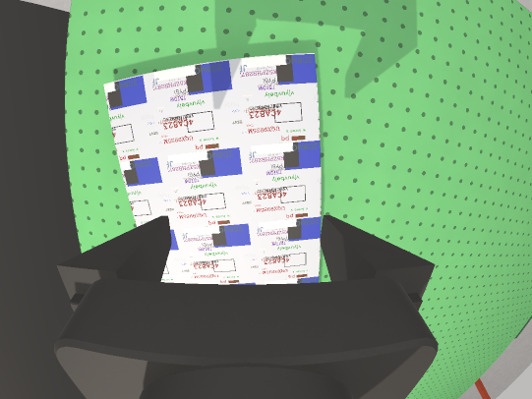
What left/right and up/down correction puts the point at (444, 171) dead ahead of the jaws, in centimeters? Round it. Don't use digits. Right: twenty centimetres and up: one centimetre
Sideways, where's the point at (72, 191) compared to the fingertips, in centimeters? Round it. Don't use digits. Left: eighteen centimetres
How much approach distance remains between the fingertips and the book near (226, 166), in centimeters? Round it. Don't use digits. Eight centimetres
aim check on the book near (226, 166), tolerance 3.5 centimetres Yes
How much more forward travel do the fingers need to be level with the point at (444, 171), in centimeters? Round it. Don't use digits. Nine centimetres
